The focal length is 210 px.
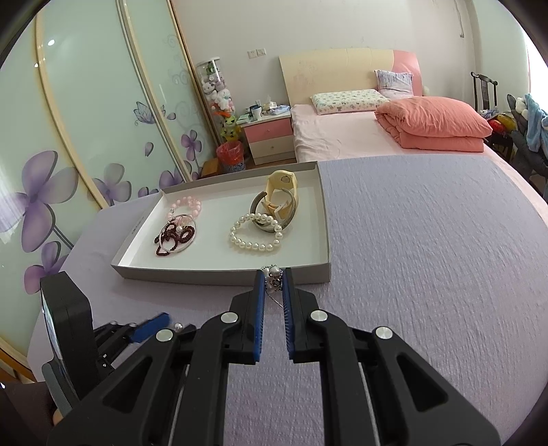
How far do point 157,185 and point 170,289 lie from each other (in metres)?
1.247

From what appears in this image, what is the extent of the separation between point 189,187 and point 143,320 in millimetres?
268

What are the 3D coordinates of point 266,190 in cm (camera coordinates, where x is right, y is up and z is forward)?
(-1.0, 4.9, 31.9)

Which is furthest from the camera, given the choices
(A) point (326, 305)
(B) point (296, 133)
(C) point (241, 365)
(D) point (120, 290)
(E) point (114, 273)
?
(B) point (296, 133)

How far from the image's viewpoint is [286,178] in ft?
1.058

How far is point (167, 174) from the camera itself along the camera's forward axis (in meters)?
1.381

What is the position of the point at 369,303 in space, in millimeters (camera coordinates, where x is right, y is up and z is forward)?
(94, -79, 183)

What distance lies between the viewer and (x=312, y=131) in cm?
131.6

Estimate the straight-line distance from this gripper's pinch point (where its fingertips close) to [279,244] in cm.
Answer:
12.9

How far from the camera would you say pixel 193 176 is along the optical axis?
1.705 meters

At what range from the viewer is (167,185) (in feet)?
4.543

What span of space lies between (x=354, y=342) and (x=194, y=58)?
2470 millimetres

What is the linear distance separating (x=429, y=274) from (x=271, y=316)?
179 millimetres

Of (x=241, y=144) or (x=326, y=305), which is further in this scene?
(x=241, y=144)

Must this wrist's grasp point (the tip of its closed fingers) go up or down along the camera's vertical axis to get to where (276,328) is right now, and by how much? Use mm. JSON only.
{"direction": "down", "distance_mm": 66}

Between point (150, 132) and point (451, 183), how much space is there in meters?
1.586

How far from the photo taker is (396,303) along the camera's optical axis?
172mm

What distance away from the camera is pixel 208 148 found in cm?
202.8

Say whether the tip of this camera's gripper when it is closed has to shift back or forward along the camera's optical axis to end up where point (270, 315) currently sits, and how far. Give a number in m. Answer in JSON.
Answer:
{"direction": "forward", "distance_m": 0.070}

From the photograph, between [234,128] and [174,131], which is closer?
[174,131]

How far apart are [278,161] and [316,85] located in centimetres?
87.1

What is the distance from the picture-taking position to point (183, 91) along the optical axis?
1.547 meters

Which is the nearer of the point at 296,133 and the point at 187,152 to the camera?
the point at 296,133

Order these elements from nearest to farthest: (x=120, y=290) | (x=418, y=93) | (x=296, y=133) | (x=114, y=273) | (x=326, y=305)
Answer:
(x=326, y=305), (x=120, y=290), (x=114, y=273), (x=296, y=133), (x=418, y=93)

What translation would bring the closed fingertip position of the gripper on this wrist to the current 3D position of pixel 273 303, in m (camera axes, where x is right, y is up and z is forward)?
(-0.001, -0.047, 0.080)

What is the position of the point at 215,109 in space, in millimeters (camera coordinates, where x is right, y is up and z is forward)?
(-568, 1123, 1824)

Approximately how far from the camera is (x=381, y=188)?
0.993 ft
